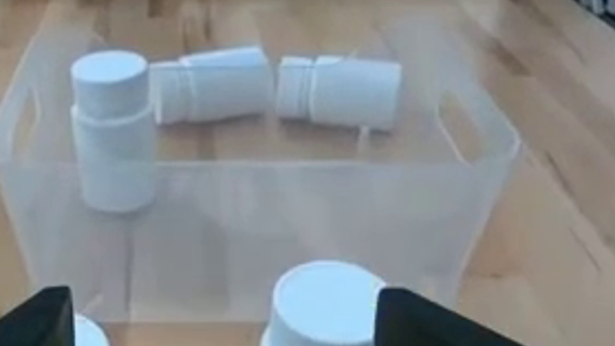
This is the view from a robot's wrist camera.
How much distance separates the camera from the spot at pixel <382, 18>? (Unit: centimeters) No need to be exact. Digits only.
63
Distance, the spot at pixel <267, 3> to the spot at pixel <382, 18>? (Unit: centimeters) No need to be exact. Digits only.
10
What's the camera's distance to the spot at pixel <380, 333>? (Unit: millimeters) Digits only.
110
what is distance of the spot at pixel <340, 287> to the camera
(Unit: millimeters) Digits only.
226
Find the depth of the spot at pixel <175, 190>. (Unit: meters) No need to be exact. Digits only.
0.25
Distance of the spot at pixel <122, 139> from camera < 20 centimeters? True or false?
false
